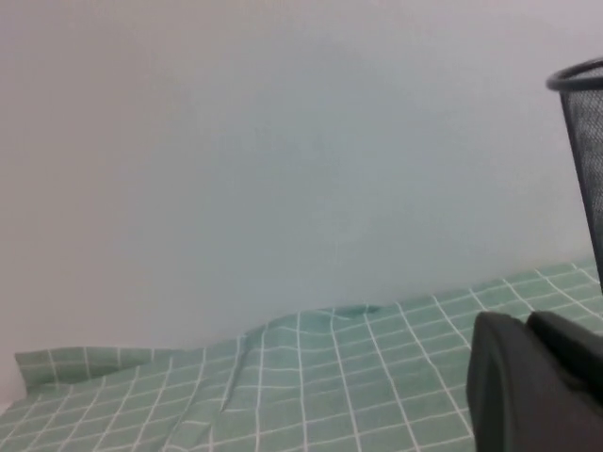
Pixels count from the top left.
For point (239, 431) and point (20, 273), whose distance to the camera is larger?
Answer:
Point (20, 273)
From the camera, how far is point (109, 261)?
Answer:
75.7 cm
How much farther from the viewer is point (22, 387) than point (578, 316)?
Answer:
18.0 cm
